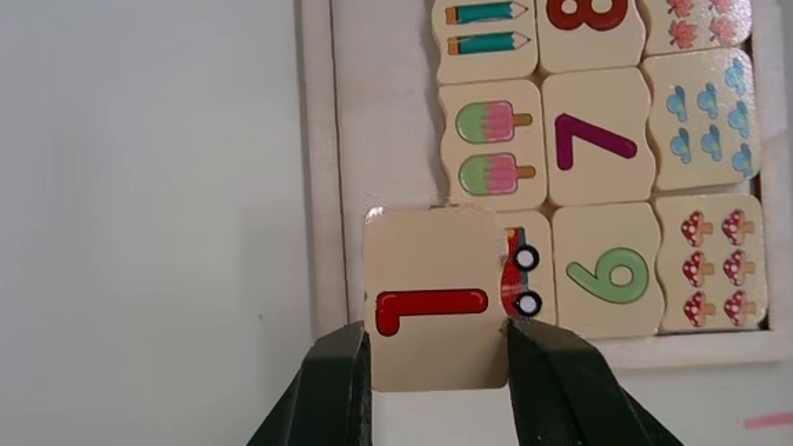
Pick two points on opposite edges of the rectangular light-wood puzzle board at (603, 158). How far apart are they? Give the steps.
Actual span: about 13.0 cm
Edges: (310, 158), (788, 158)
Span in the image = 788 - 310 = 478 px
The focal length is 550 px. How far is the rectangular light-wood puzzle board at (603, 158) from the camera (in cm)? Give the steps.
Depth = focal length * actual span / span in the image = 550 * 13.0 / 478 = 15.0 cm
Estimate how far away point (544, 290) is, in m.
0.146
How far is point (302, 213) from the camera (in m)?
0.152
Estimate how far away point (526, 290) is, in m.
0.146
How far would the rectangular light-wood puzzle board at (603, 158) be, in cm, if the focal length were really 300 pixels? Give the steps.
Depth = focal length * actual span / span in the image = 300 * 13.0 / 478 = 8.2 cm
